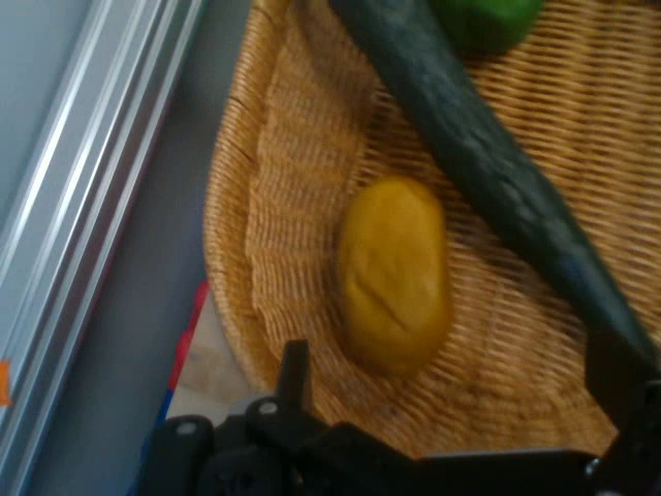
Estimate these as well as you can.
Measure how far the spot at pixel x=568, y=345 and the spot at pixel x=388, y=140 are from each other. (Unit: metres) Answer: 0.132 metres
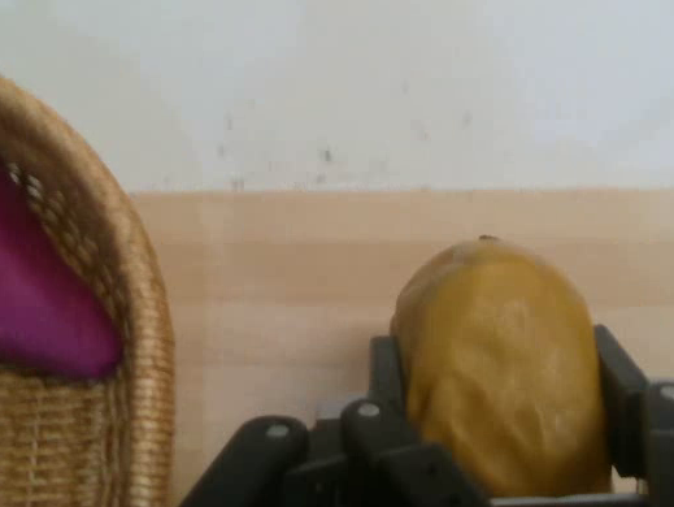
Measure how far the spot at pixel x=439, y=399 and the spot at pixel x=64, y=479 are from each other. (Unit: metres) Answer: 0.179 metres
